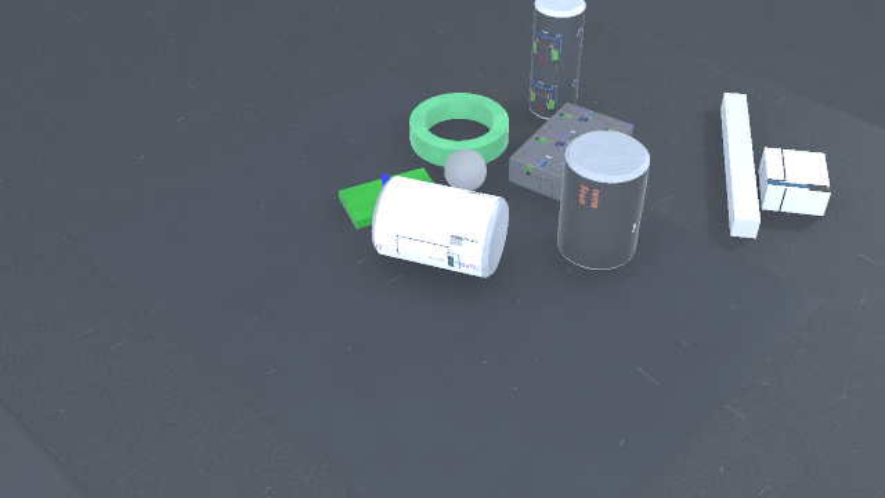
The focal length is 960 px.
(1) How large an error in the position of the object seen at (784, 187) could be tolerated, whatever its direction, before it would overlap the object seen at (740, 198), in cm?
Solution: 0.9
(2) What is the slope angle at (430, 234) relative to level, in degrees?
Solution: 62
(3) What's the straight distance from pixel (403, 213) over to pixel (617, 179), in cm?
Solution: 18.9
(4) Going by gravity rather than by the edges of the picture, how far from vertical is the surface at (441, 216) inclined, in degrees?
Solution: 56
